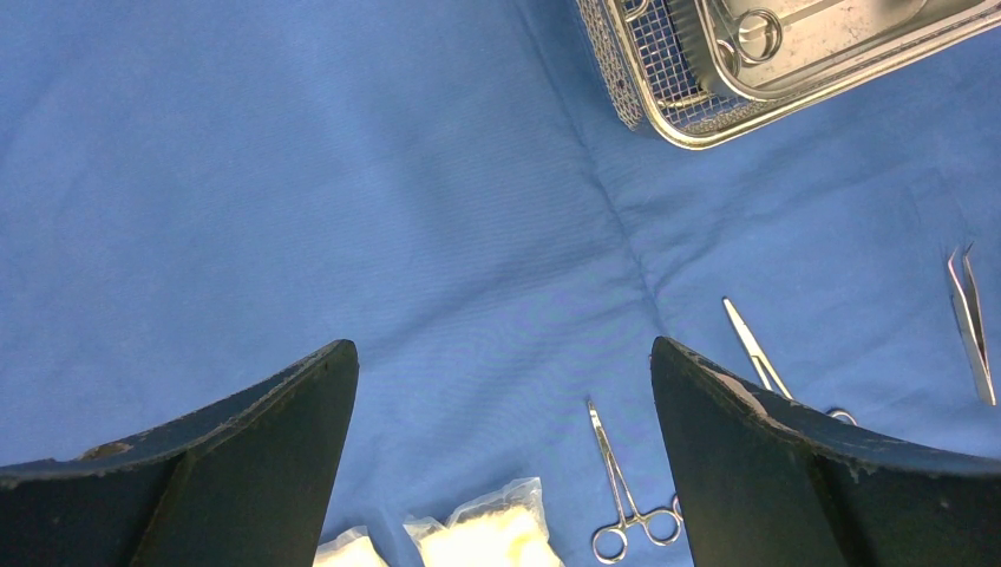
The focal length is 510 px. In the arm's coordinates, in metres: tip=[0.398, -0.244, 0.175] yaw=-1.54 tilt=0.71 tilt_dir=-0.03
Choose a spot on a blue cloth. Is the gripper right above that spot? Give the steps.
Blue cloth: pixel (303, 174)
Going straight down, the gripper lands at: (492, 270)
Gap right in the picture ≈ -0.104 m
Gap up in the picture ≈ 0.056 m
Picture right, in the arm's axes = (cos(yaw), sin(yaw)) = (cos(-1.54), sin(-1.54)) = (0.031, -1.000)
Picture up, in the arm's axes = (-sin(yaw), cos(yaw)) = (1.000, 0.031)
Move = gap right × picture right + gap up × picture up = -0.104 × (0.031, -1.000) + 0.056 × (1.000, 0.031) = (0.053, 0.106) m
Goal = tip + move = (0.398, -0.244) + (0.053, 0.106) = (0.451, -0.138) m
Distance to move = √(0.053² + 0.106²) = 0.119 m
Lined up (within 0.02 m)? 0.119 ≥ 0.02, so no
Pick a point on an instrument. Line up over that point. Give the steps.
Instrument: pixel (641, 519)
Going straight down, the gripper lands at: (492, 270)
Gap right in the picture ≈ 0.099 m
Gap up in the picture ≈ -0.174 m
Picture right, in the arm's axes = (cos(yaw), sin(yaw)) = (cos(-1.54), sin(-1.54)) = (0.031, -1.000)
Picture up, in the arm's axes = (-sin(yaw), cos(yaw)) = (1.000, 0.031)
Move = gap right × picture right + gap up × picture up = 0.099 × (0.031, -1.000) + (-0.174) × (1.000, 0.031) = (-0.171, -0.104) m
Goal = tip + move = (0.398, -0.244) + (-0.171, -0.104) = (0.227, -0.348) m
Distance to move = √((-0.171)² + (-0.104)²) = 0.200 m
Lined up already (within 0.02 m)? 0.200 ≥ 0.02, so no
